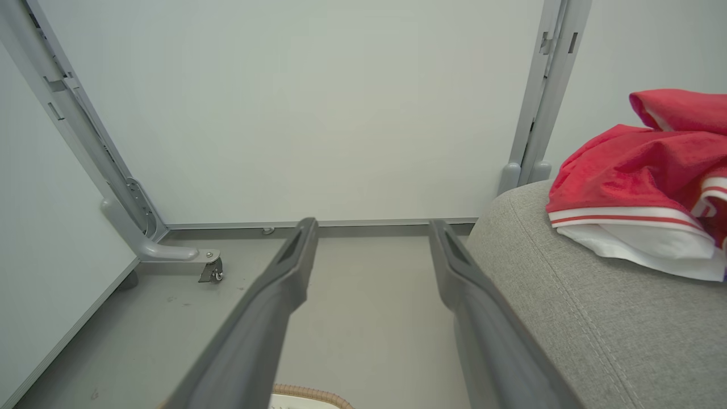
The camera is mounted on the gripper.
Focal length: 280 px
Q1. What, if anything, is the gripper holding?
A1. The gripper is not holding anything.

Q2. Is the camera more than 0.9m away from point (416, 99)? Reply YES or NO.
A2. NO

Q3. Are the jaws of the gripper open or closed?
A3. The jaws of the gripper are open.

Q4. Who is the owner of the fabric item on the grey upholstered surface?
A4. The photo cannot tell.

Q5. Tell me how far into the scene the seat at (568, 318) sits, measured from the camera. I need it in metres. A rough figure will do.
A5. 0.24m

